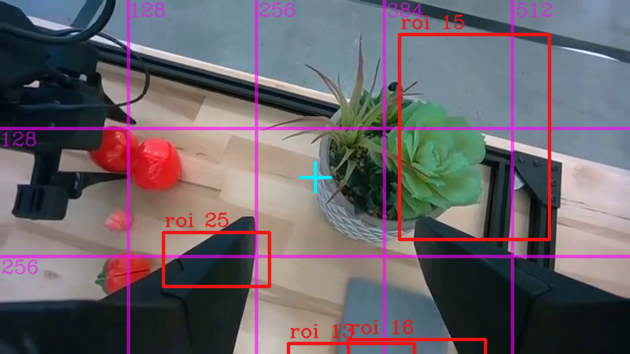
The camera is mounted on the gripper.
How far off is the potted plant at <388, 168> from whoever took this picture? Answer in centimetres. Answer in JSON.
{"estimate_cm": 24.8}
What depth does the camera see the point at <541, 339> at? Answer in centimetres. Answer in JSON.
{"estimate_cm": 5.8}
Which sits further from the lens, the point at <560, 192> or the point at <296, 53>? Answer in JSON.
{"estimate": "point at <296, 53>"}
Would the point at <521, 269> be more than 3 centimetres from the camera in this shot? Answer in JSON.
{"estimate": true}
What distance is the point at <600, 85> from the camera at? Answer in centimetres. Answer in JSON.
{"estimate_cm": 147.2}
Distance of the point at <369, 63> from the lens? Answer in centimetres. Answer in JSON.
{"estimate_cm": 145.8}
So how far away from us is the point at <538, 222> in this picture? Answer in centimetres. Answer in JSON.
{"estimate_cm": 38.2}
